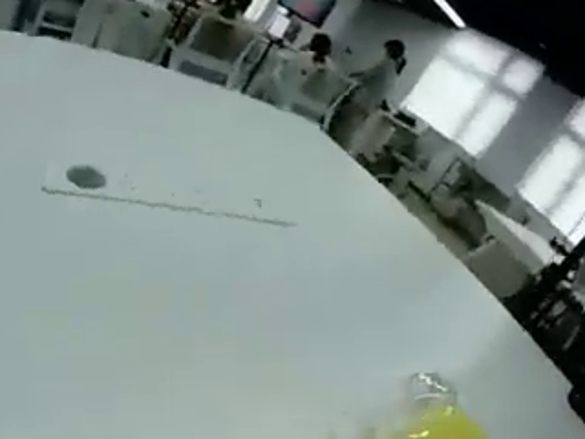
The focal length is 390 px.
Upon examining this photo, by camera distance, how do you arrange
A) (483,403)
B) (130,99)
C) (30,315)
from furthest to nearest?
(130,99)
(483,403)
(30,315)

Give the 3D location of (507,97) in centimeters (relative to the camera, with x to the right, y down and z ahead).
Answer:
(282.6, -174.1, 448.5)

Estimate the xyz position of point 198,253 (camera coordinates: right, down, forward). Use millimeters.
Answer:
(-85, 29, 340)

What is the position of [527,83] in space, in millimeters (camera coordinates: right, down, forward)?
(3073, -1955, 4304)

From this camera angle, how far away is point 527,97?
4.288 metres

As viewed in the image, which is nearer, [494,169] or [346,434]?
[346,434]

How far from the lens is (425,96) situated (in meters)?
5.328

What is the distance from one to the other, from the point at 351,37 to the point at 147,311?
7.084 meters

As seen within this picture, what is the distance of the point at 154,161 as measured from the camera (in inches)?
17.38

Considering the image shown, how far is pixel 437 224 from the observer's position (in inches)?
172.76

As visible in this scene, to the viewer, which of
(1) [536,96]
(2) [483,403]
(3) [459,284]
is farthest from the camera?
(1) [536,96]

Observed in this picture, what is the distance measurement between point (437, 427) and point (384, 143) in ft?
15.770

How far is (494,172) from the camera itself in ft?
14.788

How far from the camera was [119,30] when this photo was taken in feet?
7.586

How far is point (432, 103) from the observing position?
523.0 cm

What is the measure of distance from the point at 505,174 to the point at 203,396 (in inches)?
199.50

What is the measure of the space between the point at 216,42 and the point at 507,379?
8.663 ft

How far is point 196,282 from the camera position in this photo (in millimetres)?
304

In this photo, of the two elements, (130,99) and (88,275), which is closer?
(88,275)

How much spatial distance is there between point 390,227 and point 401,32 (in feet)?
20.203

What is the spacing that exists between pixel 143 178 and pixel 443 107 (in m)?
5.467

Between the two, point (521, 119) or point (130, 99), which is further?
point (521, 119)

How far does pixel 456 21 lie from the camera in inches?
193.66
